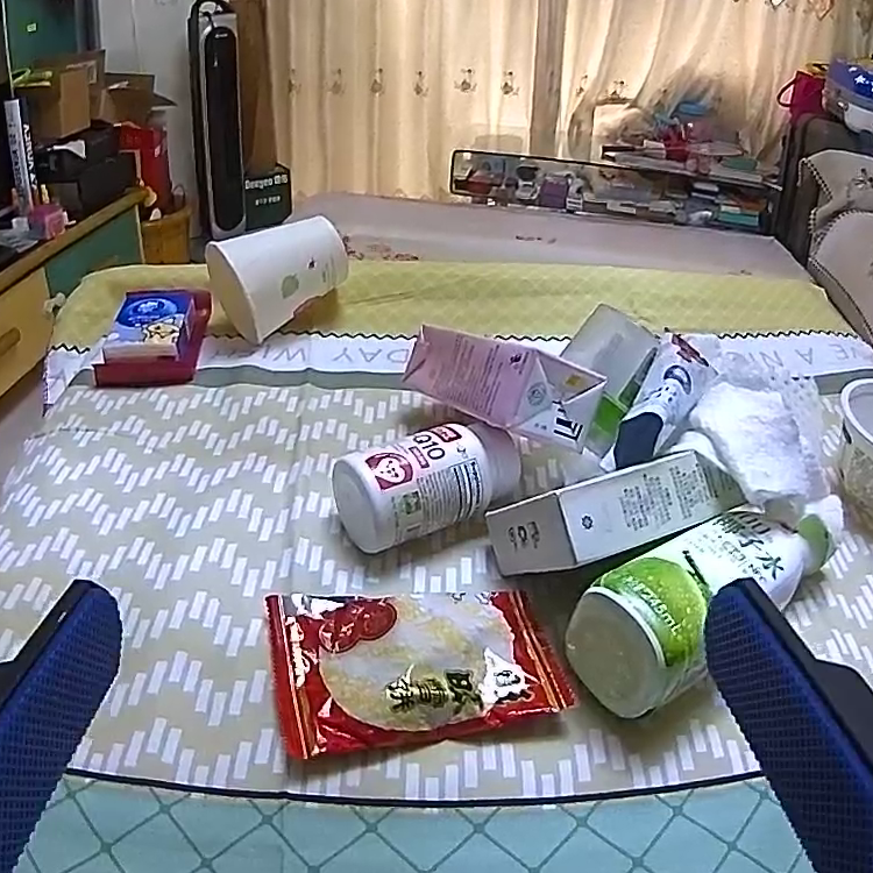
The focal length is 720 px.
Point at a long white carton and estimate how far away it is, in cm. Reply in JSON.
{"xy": [614, 525], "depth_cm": 27.5}
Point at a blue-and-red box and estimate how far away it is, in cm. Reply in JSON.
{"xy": [154, 333], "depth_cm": 46.9}
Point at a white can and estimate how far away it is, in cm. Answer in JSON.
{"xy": [427, 484], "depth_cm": 32.8}
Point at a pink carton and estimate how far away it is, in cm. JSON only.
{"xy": [503, 380], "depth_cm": 33.8}
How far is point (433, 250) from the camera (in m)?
2.190
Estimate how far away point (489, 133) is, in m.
2.935
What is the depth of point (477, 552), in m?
0.345
